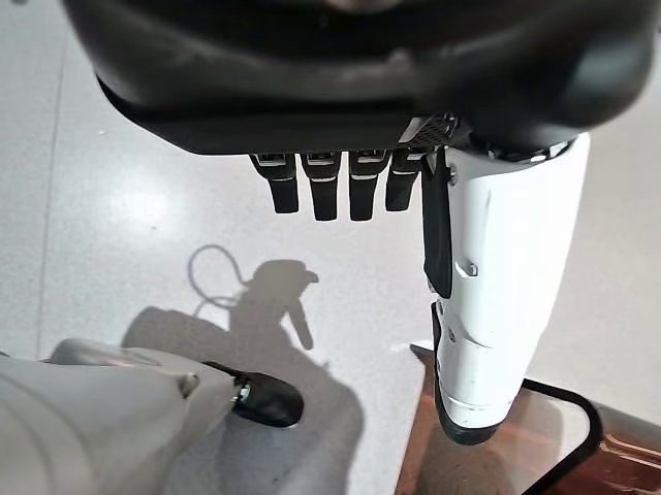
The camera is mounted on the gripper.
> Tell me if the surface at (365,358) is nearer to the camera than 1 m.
Yes.
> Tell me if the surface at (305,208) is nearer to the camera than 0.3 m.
No.
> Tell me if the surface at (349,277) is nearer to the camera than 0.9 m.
Yes.
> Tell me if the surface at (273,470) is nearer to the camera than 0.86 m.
Yes.
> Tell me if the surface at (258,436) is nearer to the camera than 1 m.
Yes.
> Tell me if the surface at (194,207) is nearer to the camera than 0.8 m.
Yes.
